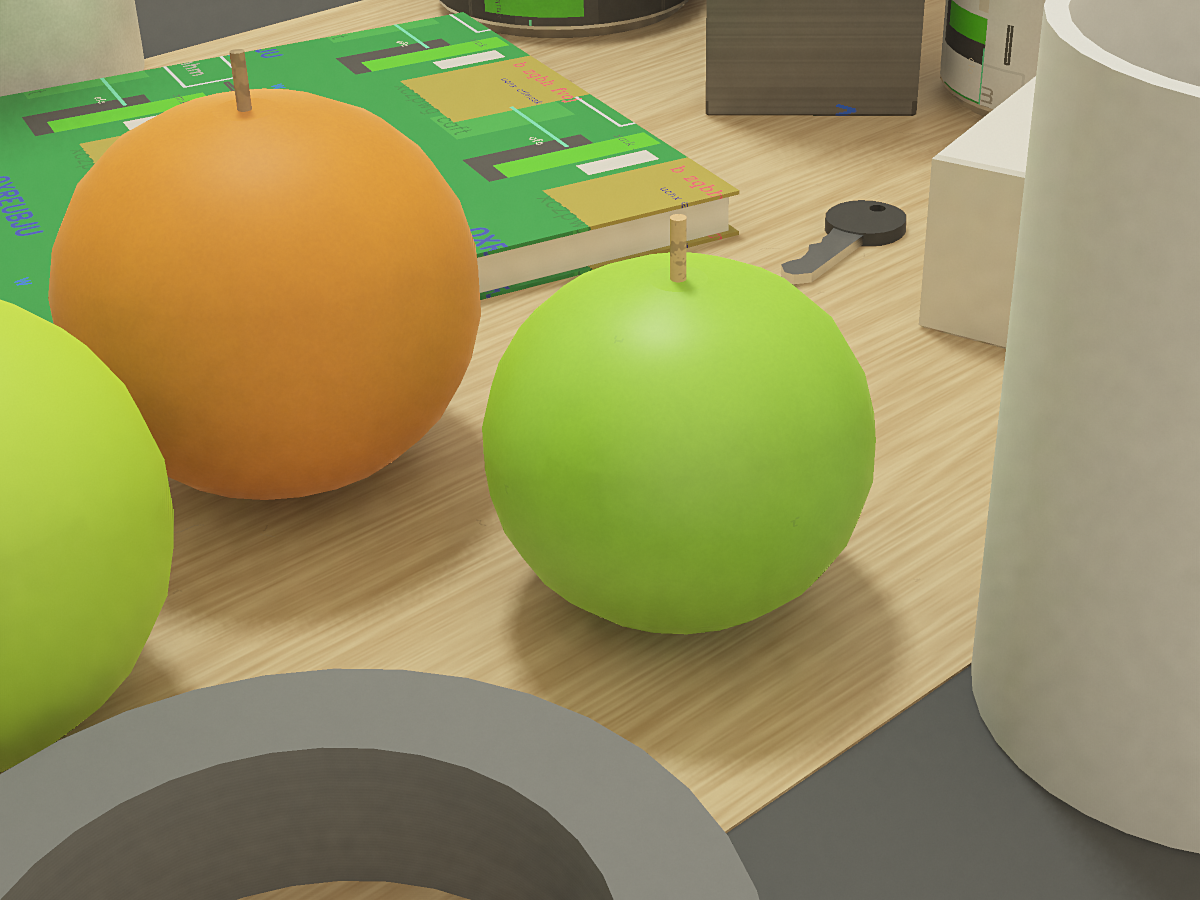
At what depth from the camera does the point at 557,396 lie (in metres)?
0.259

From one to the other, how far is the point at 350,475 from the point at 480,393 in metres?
0.055

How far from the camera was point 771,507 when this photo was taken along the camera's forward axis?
0.256 m

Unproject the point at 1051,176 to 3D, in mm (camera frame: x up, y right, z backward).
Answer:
(34, 56, -219)

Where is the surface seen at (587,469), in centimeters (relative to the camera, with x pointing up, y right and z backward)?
(-0.3, -0.2, -25.5)

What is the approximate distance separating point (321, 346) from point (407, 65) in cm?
22.7

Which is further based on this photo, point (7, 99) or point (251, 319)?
point (7, 99)

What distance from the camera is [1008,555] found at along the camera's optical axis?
249 mm

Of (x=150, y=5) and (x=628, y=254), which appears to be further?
(x=150, y=5)

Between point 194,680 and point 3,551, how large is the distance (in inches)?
2.36

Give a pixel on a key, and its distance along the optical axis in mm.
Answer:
(847, 237), 409 mm

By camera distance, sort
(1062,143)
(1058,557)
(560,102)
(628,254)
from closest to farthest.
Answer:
(1062,143)
(1058,557)
(628,254)
(560,102)

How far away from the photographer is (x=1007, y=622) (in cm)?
25.2

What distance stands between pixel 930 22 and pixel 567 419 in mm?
337

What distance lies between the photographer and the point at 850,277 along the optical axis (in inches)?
15.64

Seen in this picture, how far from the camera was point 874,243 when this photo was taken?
1.347 ft

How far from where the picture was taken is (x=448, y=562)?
306 mm

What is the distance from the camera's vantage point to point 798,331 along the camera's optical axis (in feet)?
0.863
